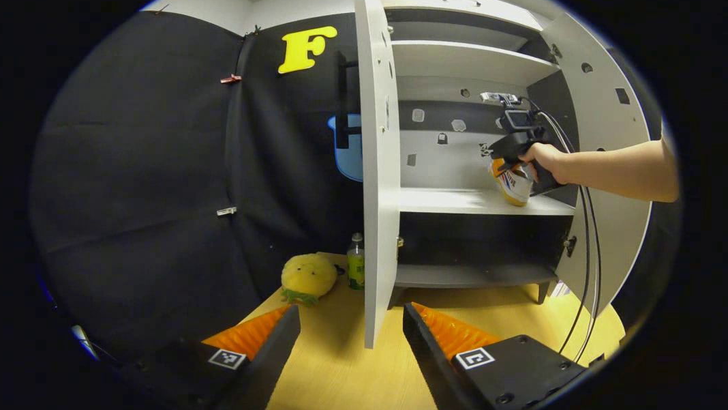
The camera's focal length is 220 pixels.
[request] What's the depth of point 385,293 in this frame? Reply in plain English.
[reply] Maybe 32.2 centimetres.
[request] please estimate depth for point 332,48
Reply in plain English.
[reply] The depth is 72.7 centimetres.
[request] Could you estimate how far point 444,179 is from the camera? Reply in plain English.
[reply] Approximately 68.4 centimetres.
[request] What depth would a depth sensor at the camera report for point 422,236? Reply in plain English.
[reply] Somewhere near 72.9 centimetres.
